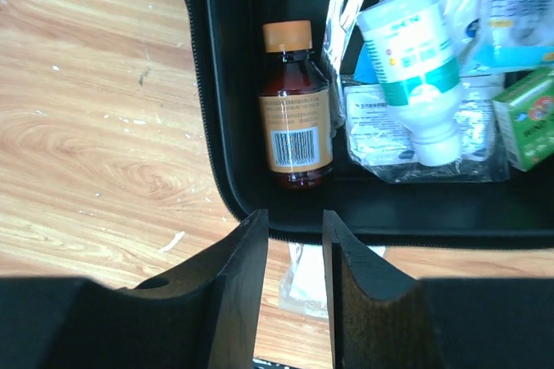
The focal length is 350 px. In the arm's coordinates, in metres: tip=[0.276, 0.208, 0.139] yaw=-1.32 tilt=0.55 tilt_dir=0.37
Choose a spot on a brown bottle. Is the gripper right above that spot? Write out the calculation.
Brown bottle: at (292, 97)
Going straight down, the gripper lands at: (307, 167)
Offset right in the image ≈ -0.008 m
Offset up in the image ≈ 0.043 m
Image right, in the arm's axes = (cos(yaw), sin(yaw)) = (cos(-1.32), sin(-1.32)) = (0.248, -0.969)
Image up, in the arm's axes = (-sin(yaw), cos(yaw)) = (0.969, 0.248)
Move = offset right * image right + offset up * image up = -0.008 * (0.248, -0.969) + 0.043 * (0.969, 0.248) = (0.040, 0.018) m
Target = tip + move = (0.276, 0.208) + (0.040, 0.018) = (0.316, 0.226) m
Length of the move = sqrt(0.040^2 + 0.018^2) = 0.044 m
Lined up (within 0.02 m)? 0.044 >= 0.02, so no
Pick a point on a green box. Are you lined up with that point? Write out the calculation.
Green box: at (529, 109)
Going straight down, the gripper lands at: (307, 167)
Offset right in the image ≈ 0.129 m
Offset up in the image ≈ 0.037 m
Image right, in the arm's axes = (cos(yaw), sin(yaw)) = (cos(-1.32), sin(-1.32)) = (0.248, -0.969)
Image up, in the arm's axes = (-sin(yaw), cos(yaw)) = (0.969, 0.248)
Move = offset right * image right + offset up * image up = 0.129 * (0.248, -0.969) + 0.037 * (0.969, 0.248) = (0.068, -0.116) m
Target = tip + move = (0.276, 0.208) + (0.068, -0.116) = (0.344, 0.092) m
Length of the move = sqrt(0.068^2 + (-0.116)^2) = 0.134 m
Lined up (within 0.02 m)? 0.134 >= 0.02, so no
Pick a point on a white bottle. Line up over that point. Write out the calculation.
White bottle: at (401, 24)
Going straight down, the gripper lands at: (307, 167)
Offset right in the image ≈ 0.049 m
Offset up in the image ≈ 0.081 m
Image right, in the arm's axes = (cos(yaw), sin(yaw)) = (cos(-1.32), sin(-1.32)) = (0.248, -0.969)
Image up, in the arm's axes = (-sin(yaw), cos(yaw)) = (0.969, 0.248)
Move = offset right * image right + offset up * image up = 0.049 * (0.248, -0.969) + 0.081 * (0.969, 0.248) = (0.091, -0.027) m
Target = tip + move = (0.276, 0.208) + (0.091, -0.027) = (0.367, 0.181) m
Length of the move = sqrt(0.091^2 + (-0.027)^2) = 0.095 m
Lined up to begin with (within 0.02 m)? 0.095 >= 0.02, so no
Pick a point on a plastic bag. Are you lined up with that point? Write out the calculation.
Plastic bag: at (379, 148)
Going straight down, the gripper lands at: (307, 167)
Offset right in the image ≈ 0.047 m
Offset up in the image ≈ 0.007 m
Image right, in the arm's axes = (cos(yaw), sin(yaw)) = (cos(-1.32), sin(-1.32)) = (0.248, -0.969)
Image up, in the arm's axes = (-sin(yaw), cos(yaw)) = (0.969, 0.248)
Move = offset right * image right + offset up * image up = 0.047 * (0.248, -0.969) + 0.007 * (0.969, 0.248) = (0.018, -0.044) m
Target = tip + move = (0.276, 0.208) + (0.018, -0.044) = (0.294, 0.164) m
Length of the move = sqrt(0.018^2 + (-0.044)^2) = 0.048 m
Lined up (within 0.02 m)? 0.048 >= 0.02, so no
